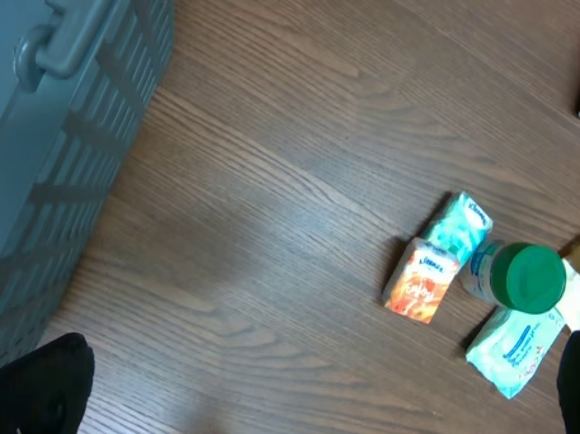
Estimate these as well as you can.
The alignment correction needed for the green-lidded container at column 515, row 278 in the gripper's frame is 186 mm right and 148 mm down.
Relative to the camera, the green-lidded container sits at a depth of 377 mm.
